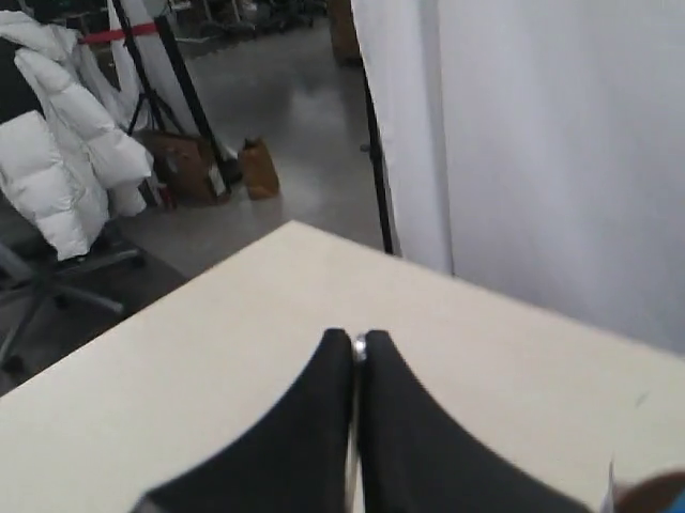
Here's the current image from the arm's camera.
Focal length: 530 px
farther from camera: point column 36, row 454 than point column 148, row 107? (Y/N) N.
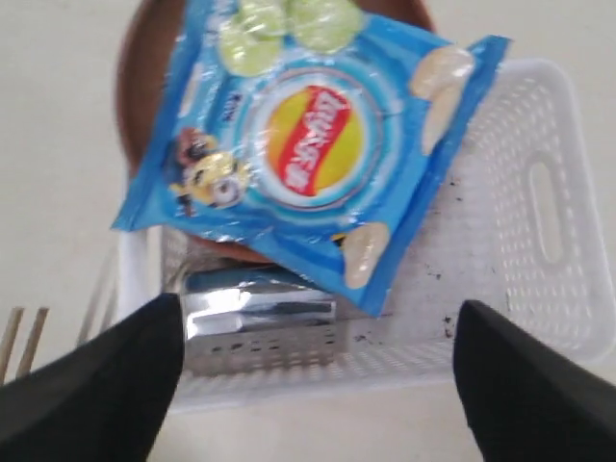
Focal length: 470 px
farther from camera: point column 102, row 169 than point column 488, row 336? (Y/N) Y.
